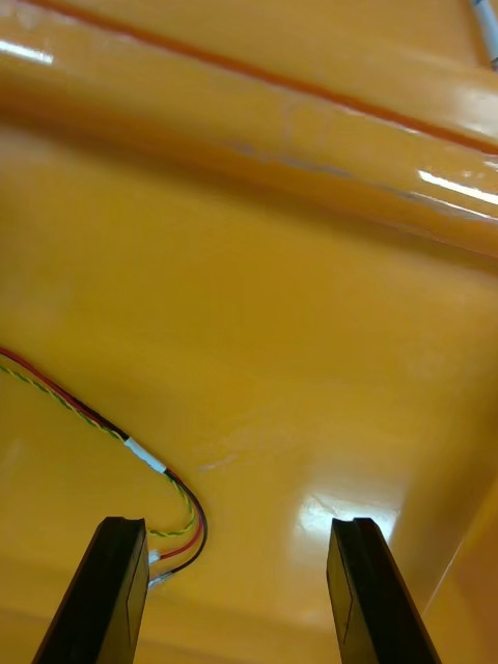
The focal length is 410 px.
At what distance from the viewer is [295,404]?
0.645ft

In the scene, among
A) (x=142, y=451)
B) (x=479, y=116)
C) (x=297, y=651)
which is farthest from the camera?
(x=297, y=651)

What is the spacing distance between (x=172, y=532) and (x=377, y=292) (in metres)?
0.16

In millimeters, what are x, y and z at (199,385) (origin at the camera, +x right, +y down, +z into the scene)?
(-19, 25, 194)

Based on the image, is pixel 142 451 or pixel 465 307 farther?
pixel 142 451

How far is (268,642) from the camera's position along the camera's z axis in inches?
9.56

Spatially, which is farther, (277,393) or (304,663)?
(304,663)

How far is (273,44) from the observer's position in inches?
6.00

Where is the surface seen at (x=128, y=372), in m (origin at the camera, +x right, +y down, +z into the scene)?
(-0.053, 0.019, 0.193)

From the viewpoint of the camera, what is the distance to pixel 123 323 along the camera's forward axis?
186mm

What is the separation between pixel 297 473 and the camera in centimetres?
20.8

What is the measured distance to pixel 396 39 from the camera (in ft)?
0.50

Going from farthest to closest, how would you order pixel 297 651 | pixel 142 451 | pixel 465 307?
pixel 297 651
pixel 142 451
pixel 465 307

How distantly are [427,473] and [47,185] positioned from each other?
22.4 centimetres

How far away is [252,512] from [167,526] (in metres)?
0.05

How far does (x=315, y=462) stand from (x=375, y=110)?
16.0cm

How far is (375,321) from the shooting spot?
0.18 m

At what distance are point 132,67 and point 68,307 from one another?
0.11 meters

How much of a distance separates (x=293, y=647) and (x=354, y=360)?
18.6 cm

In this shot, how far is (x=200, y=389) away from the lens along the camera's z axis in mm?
195

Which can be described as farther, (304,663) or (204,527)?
(304,663)

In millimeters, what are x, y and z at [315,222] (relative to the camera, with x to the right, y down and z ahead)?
(32, -46, 172)

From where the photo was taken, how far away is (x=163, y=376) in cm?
19.3
